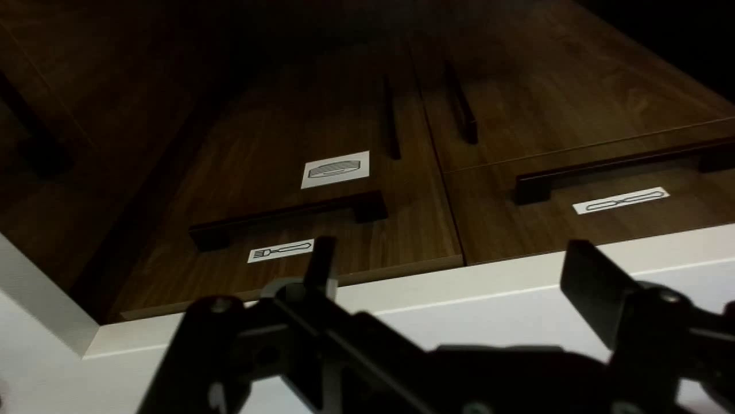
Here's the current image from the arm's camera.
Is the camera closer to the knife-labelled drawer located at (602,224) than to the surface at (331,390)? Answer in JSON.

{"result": false}

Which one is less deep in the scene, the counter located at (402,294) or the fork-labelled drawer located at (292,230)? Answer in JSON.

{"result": "counter"}

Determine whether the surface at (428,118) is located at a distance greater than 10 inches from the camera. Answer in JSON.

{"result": true}

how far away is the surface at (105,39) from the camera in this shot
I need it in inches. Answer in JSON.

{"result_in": 22.0}

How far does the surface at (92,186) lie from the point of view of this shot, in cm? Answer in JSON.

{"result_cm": 47.6}

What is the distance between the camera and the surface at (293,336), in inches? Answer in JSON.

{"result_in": 4.4}

